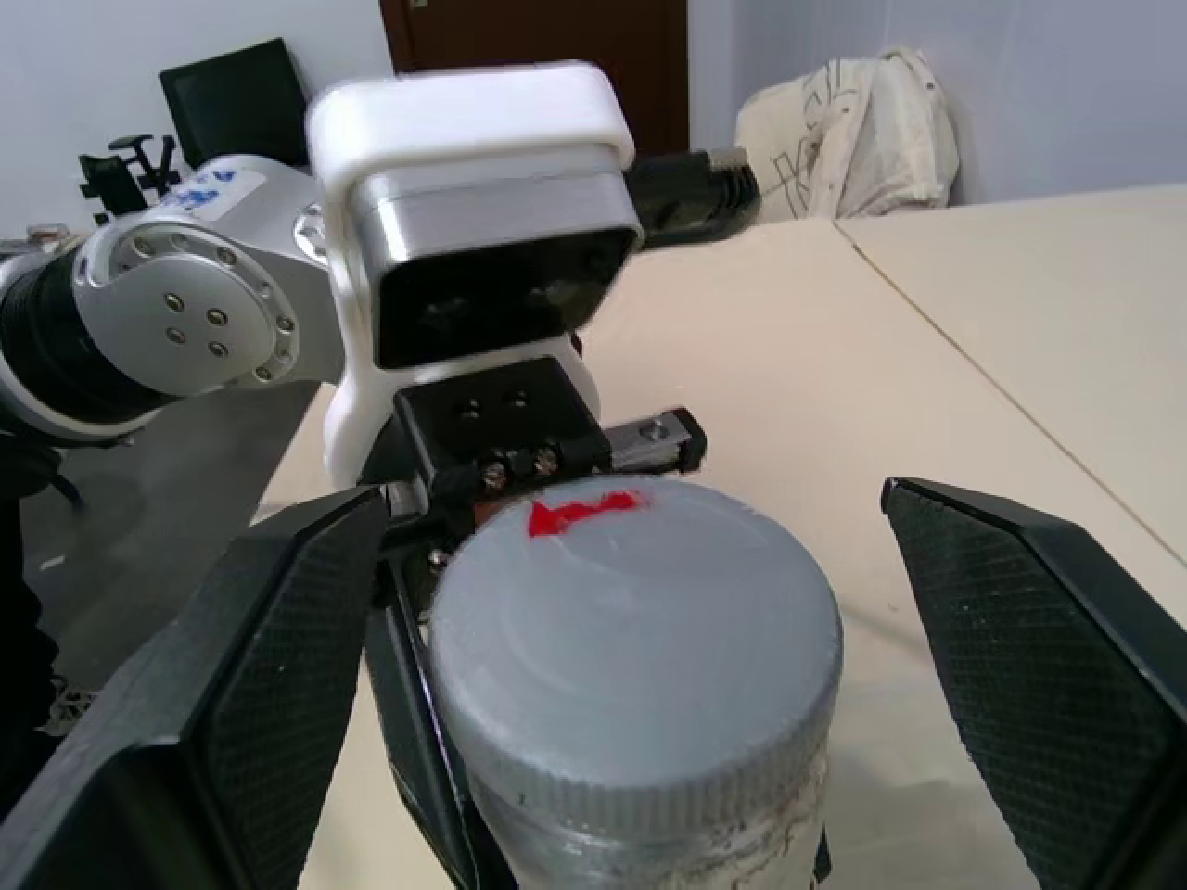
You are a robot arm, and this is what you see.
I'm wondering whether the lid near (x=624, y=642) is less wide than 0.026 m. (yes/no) no
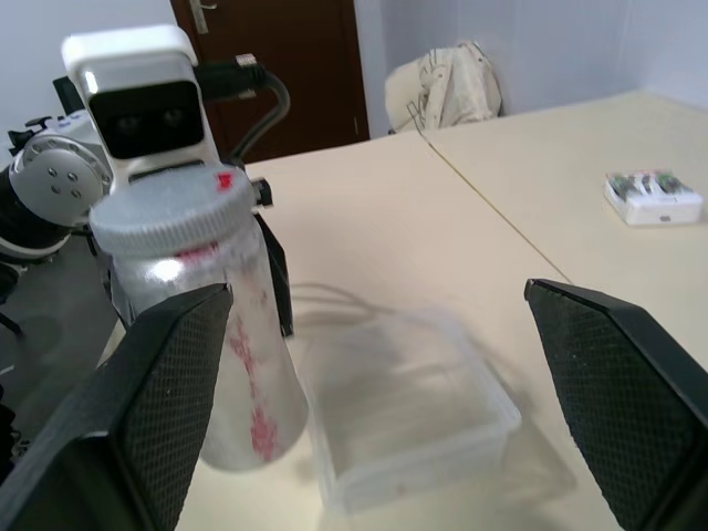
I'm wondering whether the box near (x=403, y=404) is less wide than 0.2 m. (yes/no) yes
